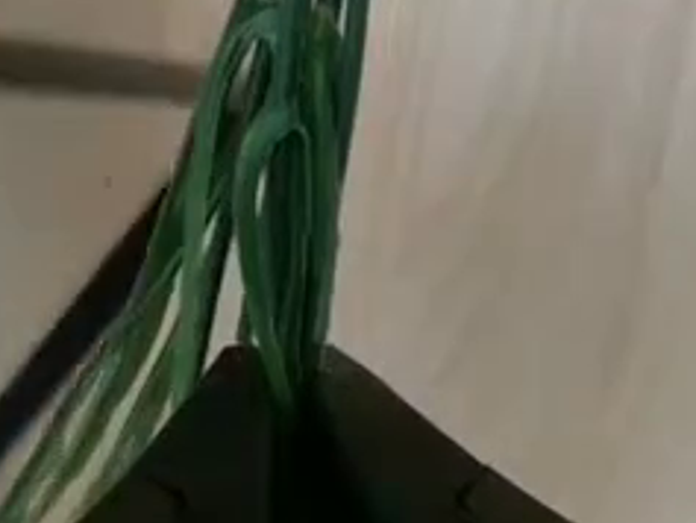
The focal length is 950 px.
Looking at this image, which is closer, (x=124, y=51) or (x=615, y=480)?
(x=615, y=480)

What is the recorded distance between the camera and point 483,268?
0.182m

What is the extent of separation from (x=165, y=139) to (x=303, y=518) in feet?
0.424

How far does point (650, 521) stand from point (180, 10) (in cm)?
13.1

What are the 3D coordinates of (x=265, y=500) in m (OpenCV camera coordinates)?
(-0.006, 0.017, 0.070)

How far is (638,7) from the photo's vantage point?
0.170m

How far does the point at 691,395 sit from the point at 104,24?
13.5 centimetres

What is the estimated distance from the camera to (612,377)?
6.96 inches

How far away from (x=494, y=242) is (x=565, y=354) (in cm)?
2.3

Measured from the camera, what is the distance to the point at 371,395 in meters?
0.090

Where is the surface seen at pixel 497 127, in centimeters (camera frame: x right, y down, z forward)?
(2.6, -2.4, 17.9)

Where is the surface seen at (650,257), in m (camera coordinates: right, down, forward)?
(0.050, -0.001, 0.173)

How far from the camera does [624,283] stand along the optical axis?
0.573 feet

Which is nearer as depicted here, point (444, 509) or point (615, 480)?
point (444, 509)

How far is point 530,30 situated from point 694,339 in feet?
0.194

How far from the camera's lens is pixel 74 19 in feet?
0.674

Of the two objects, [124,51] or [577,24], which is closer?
[577,24]

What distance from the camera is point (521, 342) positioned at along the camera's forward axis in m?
0.181

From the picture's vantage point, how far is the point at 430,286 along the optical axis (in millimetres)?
185

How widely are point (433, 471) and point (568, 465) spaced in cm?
11.2

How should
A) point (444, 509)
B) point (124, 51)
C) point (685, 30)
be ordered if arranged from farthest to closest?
point (124, 51) → point (685, 30) → point (444, 509)

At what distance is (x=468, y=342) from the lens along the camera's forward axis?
184mm

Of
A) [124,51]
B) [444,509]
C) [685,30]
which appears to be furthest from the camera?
[124,51]
